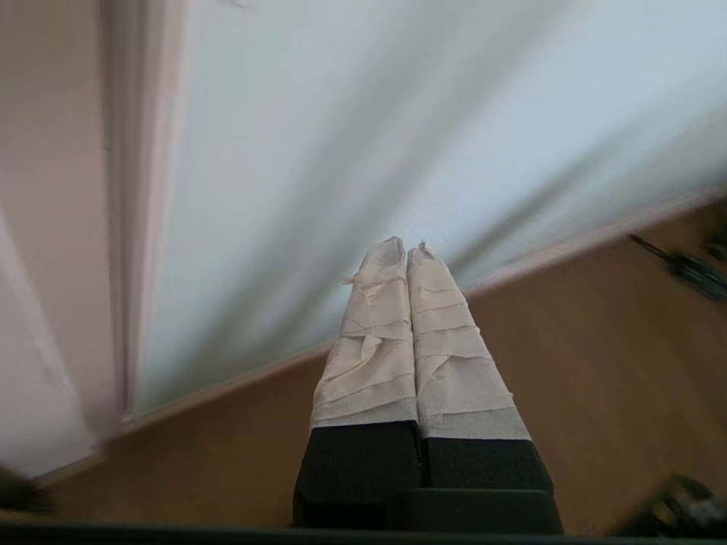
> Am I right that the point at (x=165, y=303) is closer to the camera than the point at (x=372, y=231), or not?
Yes.
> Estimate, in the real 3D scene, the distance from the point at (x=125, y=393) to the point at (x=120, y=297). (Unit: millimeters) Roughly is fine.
212
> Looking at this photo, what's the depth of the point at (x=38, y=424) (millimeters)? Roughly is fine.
391
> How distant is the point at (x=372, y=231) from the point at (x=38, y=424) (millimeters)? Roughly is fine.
321
